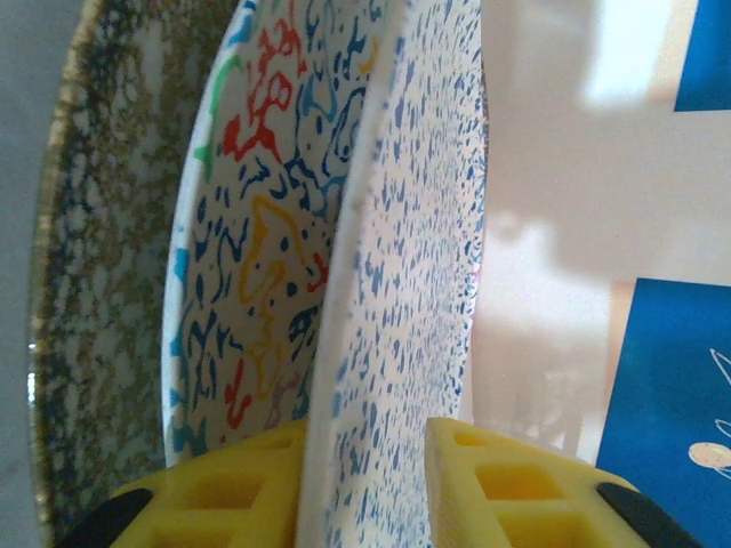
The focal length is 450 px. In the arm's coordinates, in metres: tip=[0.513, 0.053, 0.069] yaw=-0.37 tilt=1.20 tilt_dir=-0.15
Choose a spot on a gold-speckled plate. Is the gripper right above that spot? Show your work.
Gold-speckled plate: pixel (97, 251)
Where the gripper would land: (263, 414)
Offset right in the picture ~ -0.032 m
Offset up in the picture ~ 0.043 m
Picture right, in the arm's axes = (cos(yaw), sin(yaw)) = (cos(-0.37), sin(-0.37)) = (0.932, -0.362)
Picture up, in the arm's axes = (-sin(yaw), cos(yaw)) = (0.362, 0.932)
Move = offset right * picture right + offset up * picture up = -0.032 * (0.932, -0.362) + 0.043 * (0.362, 0.932) = (-0.014, 0.052) m
Target = tip + move = (0.513, 0.053) + (-0.014, 0.052) = (0.499, 0.105) m
Distance to move = sqrt((-0.014)**2 + 0.052**2) = 0.054 m
Lined up (within 0.02 m)? 0.054 >= 0.02, so no
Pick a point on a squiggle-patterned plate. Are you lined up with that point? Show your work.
Squiggle-patterned plate: pixel (268, 230)
Where the gripper would land: (263, 414)
Offset right in the picture ~ 0.004 m
Offset up in the picture ~ 0.042 m
Picture right, in the arm's axes = (cos(yaw), sin(yaw)) = (cos(-0.37), sin(-0.37)) = (0.932, -0.362)
Picture up, in the arm's axes = (-sin(yaw), cos(yaw)) = (0.362, 0.932)
Move = offset right * picture right + offset up * picture up = 0.004 * (0.932, -0.362) + 0.042 * (0.362, 0.932) = (0.019, 0.038) m
Target = tip + move = (0.513, 0.053) + (0.019, 0.038) = (0.532, 0.091) m
Distance to move = sqrt(0.019**2 + 0.038**2) = 0.042 m
Lined up (within 0.02 m)? 0.042 >= 0.02, so no
